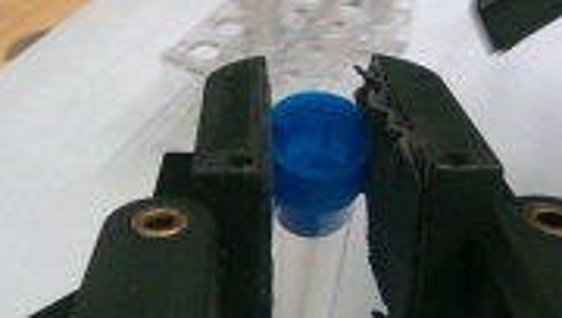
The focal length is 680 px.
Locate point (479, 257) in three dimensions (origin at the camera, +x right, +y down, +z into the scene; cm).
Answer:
(2.2, 1.1, 7.9)

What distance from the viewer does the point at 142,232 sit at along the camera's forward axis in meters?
0.071

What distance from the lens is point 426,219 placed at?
0.078 metres

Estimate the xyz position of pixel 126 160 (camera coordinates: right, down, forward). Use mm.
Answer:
(-90, 0, 391)

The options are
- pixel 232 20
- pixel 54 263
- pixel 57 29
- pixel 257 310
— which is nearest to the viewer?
pixel 257 310

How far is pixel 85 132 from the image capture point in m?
0.407

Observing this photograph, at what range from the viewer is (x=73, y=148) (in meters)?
0.398

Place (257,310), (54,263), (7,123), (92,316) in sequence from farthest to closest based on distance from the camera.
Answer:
(7,123)
(54,263)
(257,310)
(92,316)

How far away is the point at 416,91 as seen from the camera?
0.092 meters

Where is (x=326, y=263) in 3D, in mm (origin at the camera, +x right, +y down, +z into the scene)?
(7, 17, 116)

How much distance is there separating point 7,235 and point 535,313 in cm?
33.6

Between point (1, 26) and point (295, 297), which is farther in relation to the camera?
point (1, 26)

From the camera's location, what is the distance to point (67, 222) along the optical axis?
361mm

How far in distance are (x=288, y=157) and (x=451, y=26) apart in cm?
40.8

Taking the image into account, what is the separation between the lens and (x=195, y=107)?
0.417 m

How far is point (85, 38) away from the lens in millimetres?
471

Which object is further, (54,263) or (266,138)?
(54,263)

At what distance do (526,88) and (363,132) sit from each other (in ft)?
1.186

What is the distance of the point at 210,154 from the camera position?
8.0 centimetres

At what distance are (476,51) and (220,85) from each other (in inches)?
15.30

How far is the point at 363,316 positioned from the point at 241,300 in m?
0.250

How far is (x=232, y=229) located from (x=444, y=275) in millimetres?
25

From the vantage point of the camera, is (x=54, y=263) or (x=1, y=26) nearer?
(x=54, y=263)
